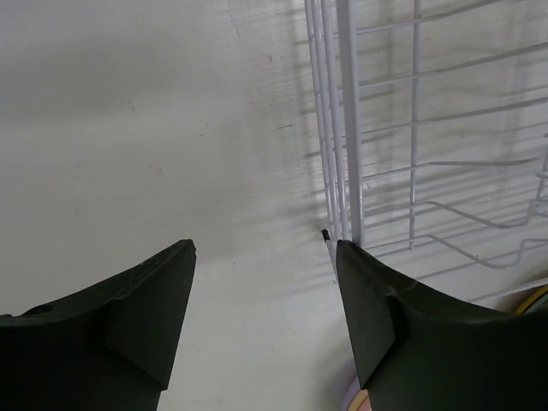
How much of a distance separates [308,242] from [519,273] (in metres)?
0.239

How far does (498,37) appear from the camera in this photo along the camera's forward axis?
0.224m

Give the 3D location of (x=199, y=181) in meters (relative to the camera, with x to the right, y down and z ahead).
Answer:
(-0.053, -0.020, 0.231)

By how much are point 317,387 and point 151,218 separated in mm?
263

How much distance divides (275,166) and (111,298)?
16.7 centimetres

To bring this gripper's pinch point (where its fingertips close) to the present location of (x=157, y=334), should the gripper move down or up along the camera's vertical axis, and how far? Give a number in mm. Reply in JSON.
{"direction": "down", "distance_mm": 22}

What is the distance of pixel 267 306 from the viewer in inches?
11.66

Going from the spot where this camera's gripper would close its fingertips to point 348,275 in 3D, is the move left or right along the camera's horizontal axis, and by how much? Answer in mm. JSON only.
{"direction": "right", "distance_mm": 32}

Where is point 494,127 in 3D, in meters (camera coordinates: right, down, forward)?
(0.169, -0.064, 0.256)

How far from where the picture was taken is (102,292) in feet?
0.288

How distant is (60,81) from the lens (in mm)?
187

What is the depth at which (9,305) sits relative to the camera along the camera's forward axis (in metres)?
0.246

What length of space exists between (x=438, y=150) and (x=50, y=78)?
26.3 centimetres

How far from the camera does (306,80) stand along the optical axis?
0.213 m

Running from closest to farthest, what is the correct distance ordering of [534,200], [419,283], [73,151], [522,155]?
1. [419,283]
2. [73,151]
3. [522,155]
4. [534,200]

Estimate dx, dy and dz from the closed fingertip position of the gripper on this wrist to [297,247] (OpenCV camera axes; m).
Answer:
(0.023, 0.014, 0.123)

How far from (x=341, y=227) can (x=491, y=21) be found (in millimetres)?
172

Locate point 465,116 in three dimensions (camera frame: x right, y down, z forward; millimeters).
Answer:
(141, -70, 247)

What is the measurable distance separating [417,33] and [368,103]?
0.167ft

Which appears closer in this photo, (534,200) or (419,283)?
(419,283)

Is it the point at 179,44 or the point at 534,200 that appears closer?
the point at 179,44

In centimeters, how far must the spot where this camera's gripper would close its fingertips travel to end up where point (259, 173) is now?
9.7

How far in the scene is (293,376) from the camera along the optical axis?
1.141 feet

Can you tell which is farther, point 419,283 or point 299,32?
point 299,32

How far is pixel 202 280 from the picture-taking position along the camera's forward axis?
0.884 feet

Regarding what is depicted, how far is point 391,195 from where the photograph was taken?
0.877ft

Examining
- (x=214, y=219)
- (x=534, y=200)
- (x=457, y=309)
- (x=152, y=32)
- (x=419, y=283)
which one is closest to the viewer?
(x=457, y=309)
